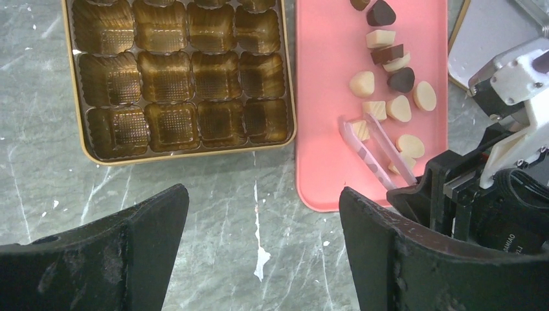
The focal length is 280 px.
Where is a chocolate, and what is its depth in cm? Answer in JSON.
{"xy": [401, 81], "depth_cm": 34.7}
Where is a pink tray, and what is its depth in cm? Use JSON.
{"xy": [332, 30], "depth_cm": 33.9}
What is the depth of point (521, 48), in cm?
14.9
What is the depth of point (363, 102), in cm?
35.1
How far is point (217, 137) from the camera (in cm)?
29.2
